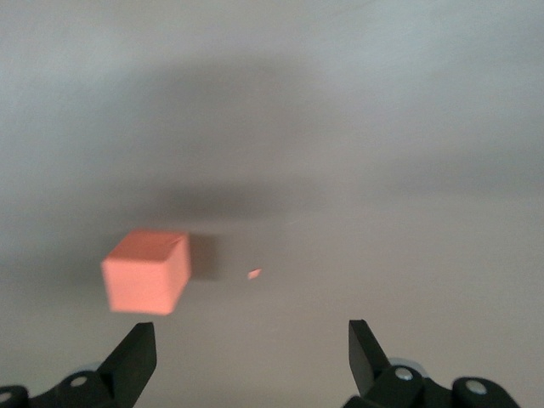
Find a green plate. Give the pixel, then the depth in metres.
I can't tell, because I don't see any green plate.
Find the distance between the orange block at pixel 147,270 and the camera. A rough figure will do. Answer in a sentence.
That's 0.29m.
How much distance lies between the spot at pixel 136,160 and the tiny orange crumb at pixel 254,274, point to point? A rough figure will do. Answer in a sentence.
That's roughly 0.18m.
